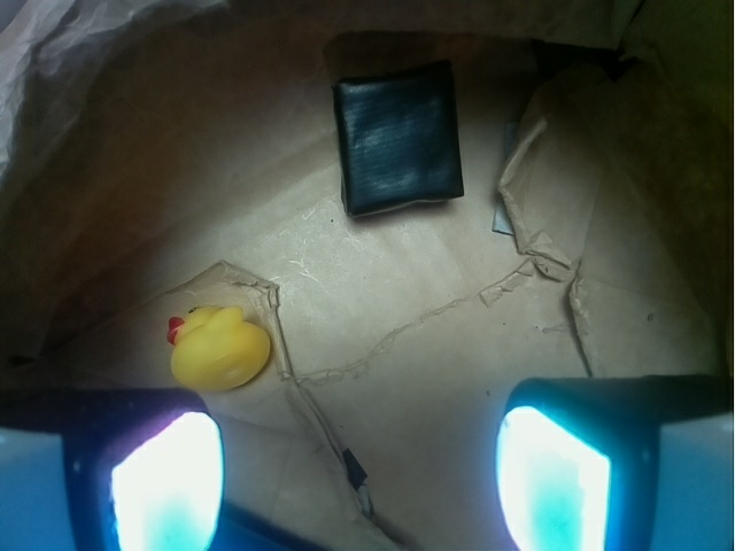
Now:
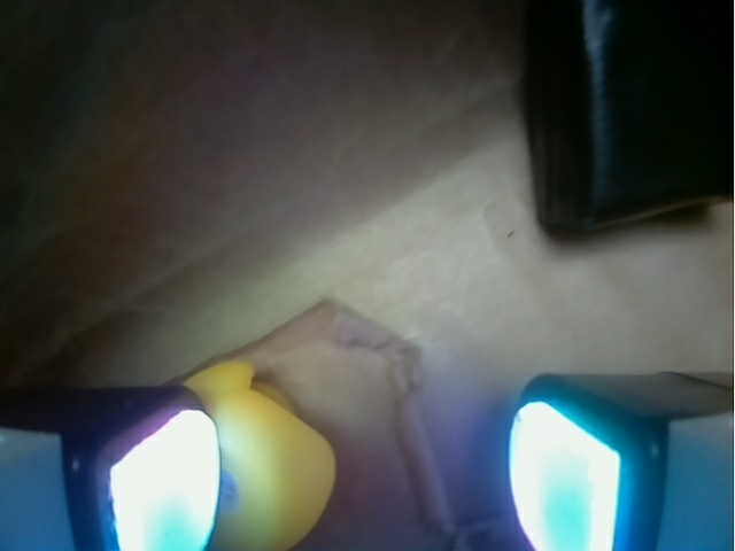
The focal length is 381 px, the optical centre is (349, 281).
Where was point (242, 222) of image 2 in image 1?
[176, 216]
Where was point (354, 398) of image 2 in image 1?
[242, 313]
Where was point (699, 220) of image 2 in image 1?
[444, 209]
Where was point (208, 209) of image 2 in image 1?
[156, 209]
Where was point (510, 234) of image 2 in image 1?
[331, 220]
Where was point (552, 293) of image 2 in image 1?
[353, 254]
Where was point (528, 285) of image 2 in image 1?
[340, 249]
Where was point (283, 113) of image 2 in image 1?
[194, 157]
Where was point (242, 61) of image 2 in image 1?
[168, 136]
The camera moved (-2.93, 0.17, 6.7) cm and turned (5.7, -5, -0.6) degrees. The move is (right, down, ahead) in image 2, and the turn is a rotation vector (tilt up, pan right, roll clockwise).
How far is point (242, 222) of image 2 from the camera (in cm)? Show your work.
Match in image 1: (176, 216)
Lens distortion: small
With the camera's turn undone = (176, 216) rotated by (-5.7, 5, 0.6) degrees = (217, 255)
Shift in y = 255 - 222 = 33 px
Pixels from centre = 255 - 281 = -26 px
Depth = (focal length * move down - pixels from centre * move ahead) / shift = (381 * 0.17 - (-26) * 6.7) / 33 = (64.77 - (-174.2)) / 33 = 238.97 / 33 = 7.2 cm
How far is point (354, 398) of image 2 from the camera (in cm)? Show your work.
Match in image 1: (242, 313)
Lens distortion: small
With the camera's turn undone = (242, 313) rotated by (-5.7, 5, 0.6) degrees = (275, 350)
Shift in x = 275 - 354 = -79 px
Pixels from centre = 275 - 349 = -74 px
Depth = (focal length * move right - pixels from centre * move ahead) / shift = (381 * (-2.93) - (-74) * 6.7) / (-79) = (-1116.33 - (-495.8)) / (-79) = -620.53 / (-79) = 7.9 cm
